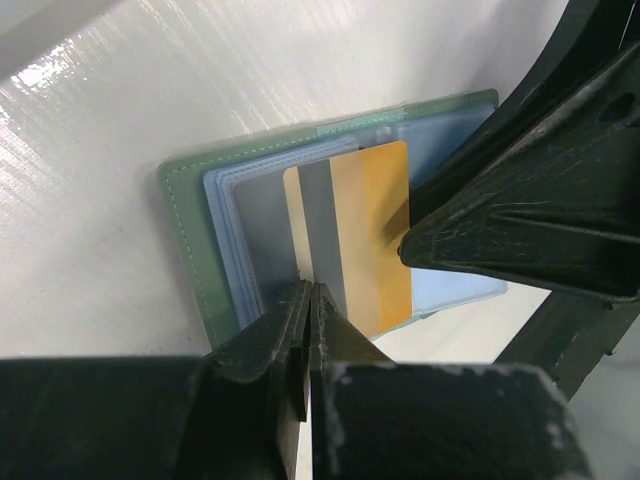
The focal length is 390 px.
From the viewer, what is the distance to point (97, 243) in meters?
0.12

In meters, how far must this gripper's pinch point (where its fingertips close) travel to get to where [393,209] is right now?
0.05

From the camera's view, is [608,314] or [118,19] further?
[608,314]

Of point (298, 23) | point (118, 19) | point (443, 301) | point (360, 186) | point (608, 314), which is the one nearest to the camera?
point (118, 19)

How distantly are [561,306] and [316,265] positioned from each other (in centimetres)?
21.7

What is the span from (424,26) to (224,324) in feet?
0.46

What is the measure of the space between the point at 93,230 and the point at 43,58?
0.05 metres

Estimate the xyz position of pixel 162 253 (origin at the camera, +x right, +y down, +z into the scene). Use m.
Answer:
(-0.053, 0.003, 0.129)

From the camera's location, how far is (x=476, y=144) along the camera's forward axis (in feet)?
0.49

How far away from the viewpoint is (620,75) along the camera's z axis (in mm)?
112

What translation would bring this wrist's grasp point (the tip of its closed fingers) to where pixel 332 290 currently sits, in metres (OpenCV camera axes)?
(0.008, 0.003, 0.012)

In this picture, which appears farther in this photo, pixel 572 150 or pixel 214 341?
pixel 214 341

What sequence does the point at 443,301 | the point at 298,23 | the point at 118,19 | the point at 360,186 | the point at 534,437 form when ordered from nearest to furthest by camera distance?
the point at 534,437
the point at 118,19
the point at 298,23
the point at 360,186
the point at 443,301

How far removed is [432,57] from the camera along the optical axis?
6.35 inches

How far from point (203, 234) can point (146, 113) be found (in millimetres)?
41

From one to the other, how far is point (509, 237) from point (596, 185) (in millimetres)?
31

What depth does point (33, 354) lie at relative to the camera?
0.12 metres

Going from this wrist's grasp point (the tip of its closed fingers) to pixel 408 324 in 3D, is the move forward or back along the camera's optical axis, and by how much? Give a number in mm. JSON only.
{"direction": "forward", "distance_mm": 50}

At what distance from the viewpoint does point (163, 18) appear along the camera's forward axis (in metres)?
0.11

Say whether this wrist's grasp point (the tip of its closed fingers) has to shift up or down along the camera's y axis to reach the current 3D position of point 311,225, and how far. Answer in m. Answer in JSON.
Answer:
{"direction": "up", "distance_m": 0.023}

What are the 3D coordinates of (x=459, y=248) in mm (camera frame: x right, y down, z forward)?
(50, 2, 144)

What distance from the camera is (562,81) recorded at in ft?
0.45

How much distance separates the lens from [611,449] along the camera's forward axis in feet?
1.38

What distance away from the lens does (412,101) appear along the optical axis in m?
0.16

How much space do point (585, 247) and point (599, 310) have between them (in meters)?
0.22

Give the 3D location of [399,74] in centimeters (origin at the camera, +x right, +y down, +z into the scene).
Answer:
(3.0, -6.8, 15.5)

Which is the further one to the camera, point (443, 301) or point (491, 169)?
point (443, 301)
